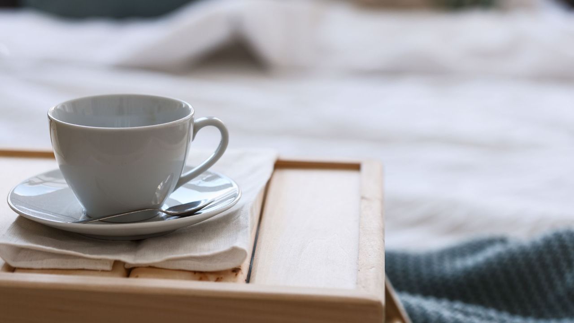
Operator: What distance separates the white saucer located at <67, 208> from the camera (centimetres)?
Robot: I'd say 60.9 centimetres.
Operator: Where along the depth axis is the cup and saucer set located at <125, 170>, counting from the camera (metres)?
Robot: Looks like 0.570 metres.
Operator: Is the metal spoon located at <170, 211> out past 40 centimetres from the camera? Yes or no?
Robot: Yes
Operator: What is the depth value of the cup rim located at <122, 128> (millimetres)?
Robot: The camera is 560 millimetres from the cup rim located at <122, 128>.
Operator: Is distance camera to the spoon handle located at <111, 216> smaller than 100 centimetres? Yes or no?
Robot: Yes
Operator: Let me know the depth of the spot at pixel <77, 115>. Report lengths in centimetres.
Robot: Its depth is about 61.1 centimetres.
